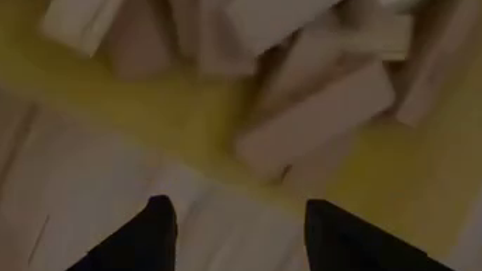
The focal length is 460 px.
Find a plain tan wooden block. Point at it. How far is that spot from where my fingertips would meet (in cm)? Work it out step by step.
Where the fingertips would meet: at (247, 222), depth ≈ 11.0 cm
Plain tan wooden block: at (450, 17), depth ≈ 23.1 cm
Ahead = object depth − fingertip depth = 23.1 − 11.0 = 12.1 cm
Right of the fingertips ≈ 11.5 cm
Down from the fingertips ≈ -8.3 cm
Distance = √(ahead² + right² + down²) = √(12.1² + 11.5² + (-8.3)²) = 18.6 cm
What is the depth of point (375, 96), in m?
0.208
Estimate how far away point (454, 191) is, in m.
0.280
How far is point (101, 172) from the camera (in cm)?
22.6
